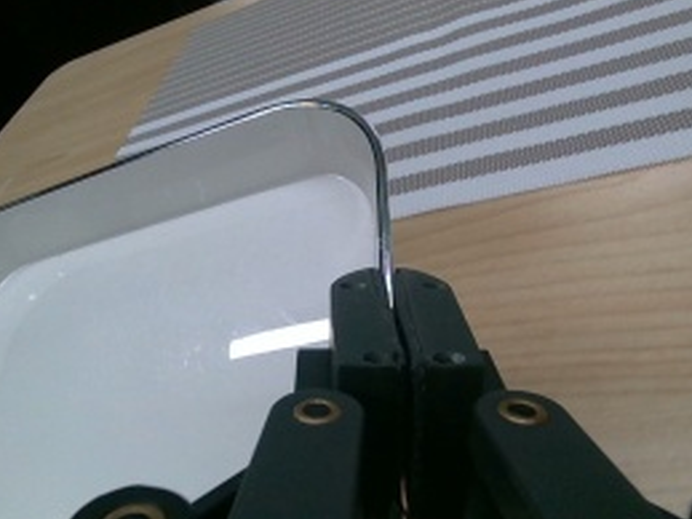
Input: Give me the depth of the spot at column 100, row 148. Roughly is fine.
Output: 0.40 m
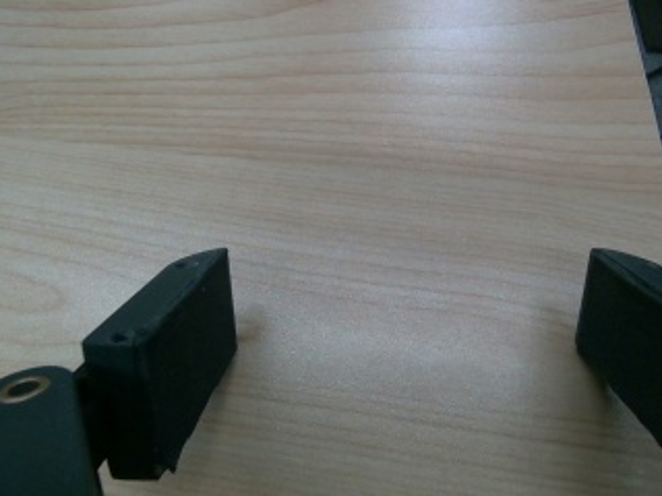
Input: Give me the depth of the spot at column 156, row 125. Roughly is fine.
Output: 0.14 m
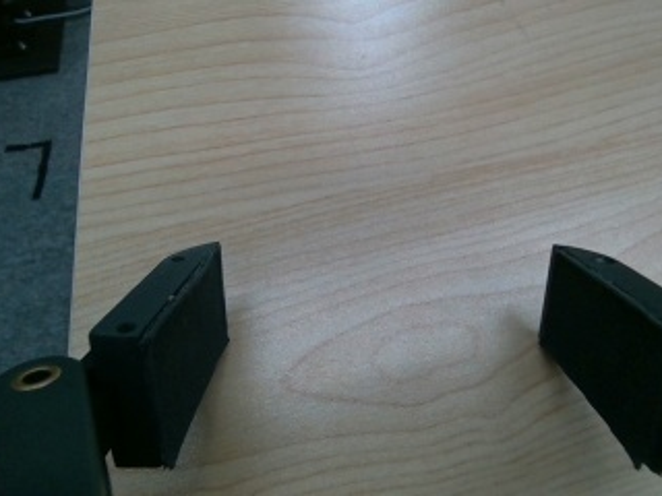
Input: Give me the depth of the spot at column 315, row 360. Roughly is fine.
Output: 0.10 m
